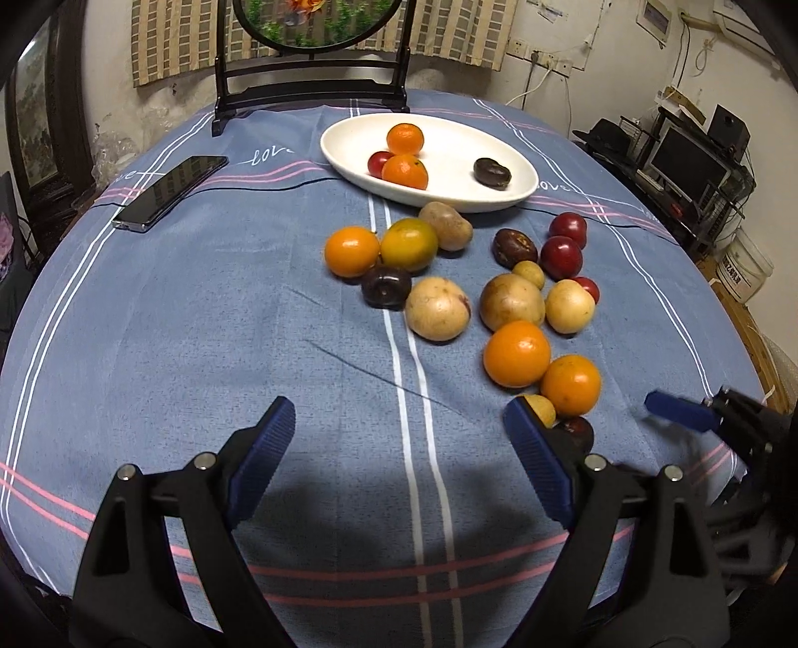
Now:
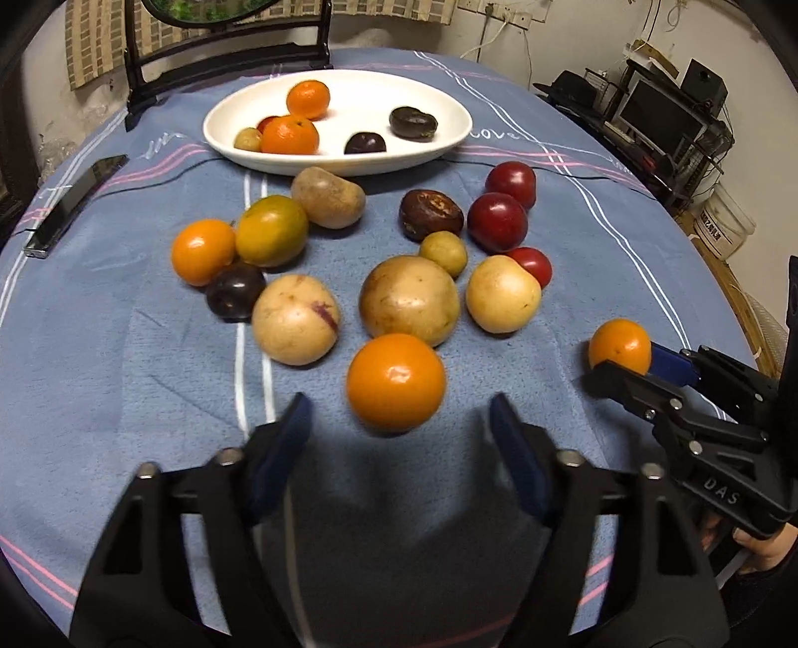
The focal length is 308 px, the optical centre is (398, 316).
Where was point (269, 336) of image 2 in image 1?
[427, 315]
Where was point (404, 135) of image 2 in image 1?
[484, 182]
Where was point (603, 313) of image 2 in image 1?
[633, 329]
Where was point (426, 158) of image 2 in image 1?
[508, 204]
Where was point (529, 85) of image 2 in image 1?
[569, 132]
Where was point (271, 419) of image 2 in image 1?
[421, 376]
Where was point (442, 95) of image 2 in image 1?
[510, 149]
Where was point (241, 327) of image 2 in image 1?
[386, 312]
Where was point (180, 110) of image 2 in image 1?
[269, 127]
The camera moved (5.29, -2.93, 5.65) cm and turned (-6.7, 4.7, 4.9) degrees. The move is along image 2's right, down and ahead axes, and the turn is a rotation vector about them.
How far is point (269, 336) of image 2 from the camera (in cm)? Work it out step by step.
Match in image 1: (427, 315)
Lens distortion: too large to triangulate
Depth by eye: about 11.5 cm
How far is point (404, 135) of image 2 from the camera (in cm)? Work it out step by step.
Match in image 1: (484, 182)
Lens distortion: too large to triangulate
Depth by eye: about 24.3 cm
